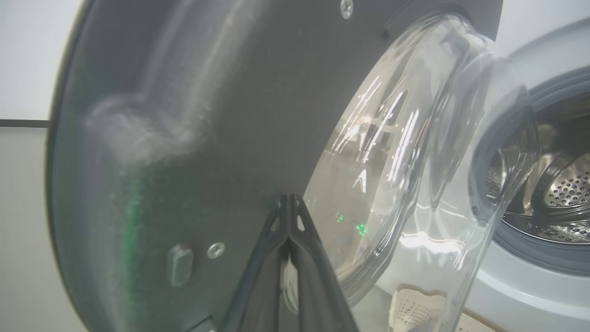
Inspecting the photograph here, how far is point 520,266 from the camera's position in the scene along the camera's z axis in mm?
380

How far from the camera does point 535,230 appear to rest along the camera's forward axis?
14.10 inches

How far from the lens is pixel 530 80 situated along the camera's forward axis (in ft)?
0.977

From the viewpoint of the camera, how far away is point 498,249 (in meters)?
0.395

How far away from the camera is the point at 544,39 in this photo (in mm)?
273

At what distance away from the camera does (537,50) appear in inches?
11.09

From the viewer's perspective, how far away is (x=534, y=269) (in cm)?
36.9

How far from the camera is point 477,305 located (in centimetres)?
43.5

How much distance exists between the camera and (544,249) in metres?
0.355
